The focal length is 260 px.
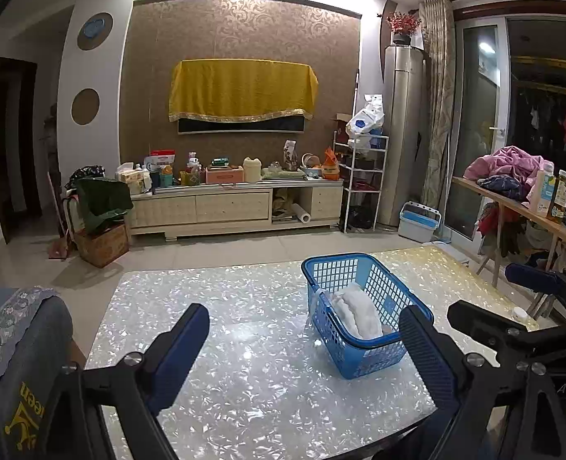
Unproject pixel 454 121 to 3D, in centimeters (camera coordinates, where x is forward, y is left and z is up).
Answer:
(177.1, -153.4, 100.1)

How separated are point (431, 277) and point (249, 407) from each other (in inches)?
26.26

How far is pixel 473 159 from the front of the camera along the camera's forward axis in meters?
1.791

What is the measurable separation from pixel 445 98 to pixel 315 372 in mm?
2279

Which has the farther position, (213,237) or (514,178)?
(213,237)

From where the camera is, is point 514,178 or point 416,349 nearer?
point 416,349

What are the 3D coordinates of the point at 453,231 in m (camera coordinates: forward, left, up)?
(1.999, -1.587, -0.008)

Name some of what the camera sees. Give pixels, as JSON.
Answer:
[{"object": "grey chair cover", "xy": [11, 355]}]

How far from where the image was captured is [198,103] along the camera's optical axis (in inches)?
67.57

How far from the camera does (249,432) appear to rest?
0.303 m

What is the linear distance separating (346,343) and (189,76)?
2.026 meters

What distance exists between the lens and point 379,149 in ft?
6.131

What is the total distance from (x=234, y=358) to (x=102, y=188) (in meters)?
1.432

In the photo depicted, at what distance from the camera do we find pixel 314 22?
1680 mm

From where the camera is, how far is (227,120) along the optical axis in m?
1.835

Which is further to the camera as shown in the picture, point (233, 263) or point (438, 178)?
point (438, 178)

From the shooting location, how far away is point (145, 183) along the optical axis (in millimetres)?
1566

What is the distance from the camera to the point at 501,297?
1.917 ft
